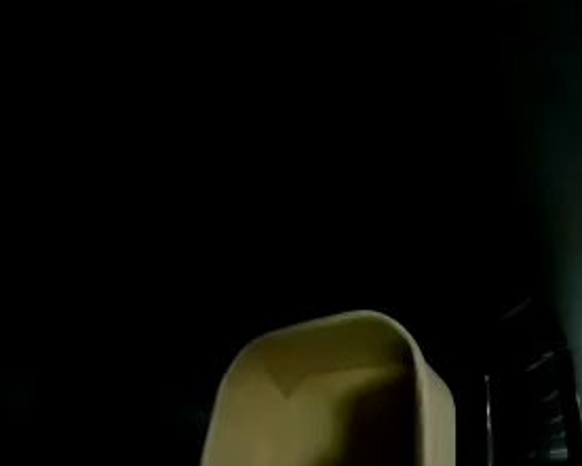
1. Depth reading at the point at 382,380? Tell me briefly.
Looks like 115 millimeters.
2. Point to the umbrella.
I can't spot any umbrella.
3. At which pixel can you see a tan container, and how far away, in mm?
313,431, 123 millimeters
